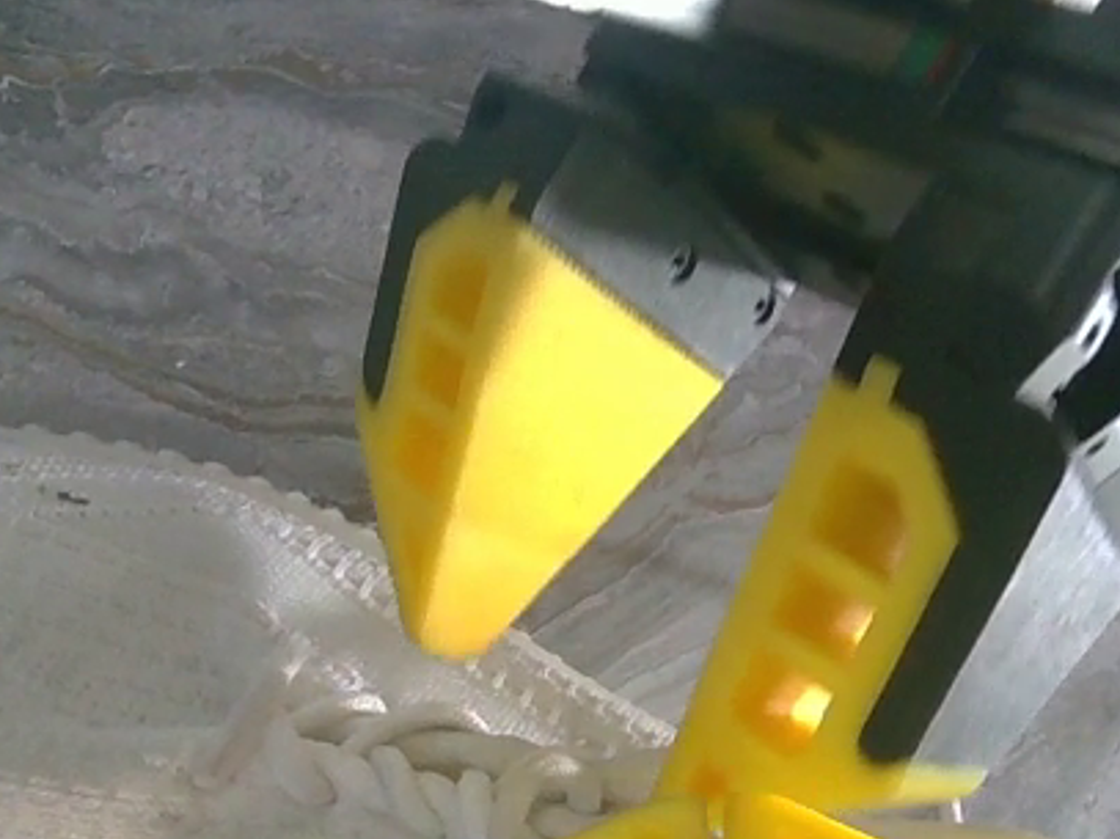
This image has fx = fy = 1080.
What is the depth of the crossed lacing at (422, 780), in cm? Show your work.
Actual size: about 2.1 cm
Endpoints: (411, 828), (441, 705)
Apparent size = sqrt((441 - 411)^2 + (828 - 705)^2) = 127 px
Distance from the camera = focal length * actual size / apparent size = 1080 * 2.1 / 127 = 17.9 cm
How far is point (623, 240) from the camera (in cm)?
14.6
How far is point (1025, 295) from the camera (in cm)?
9.9
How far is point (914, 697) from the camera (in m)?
0.11
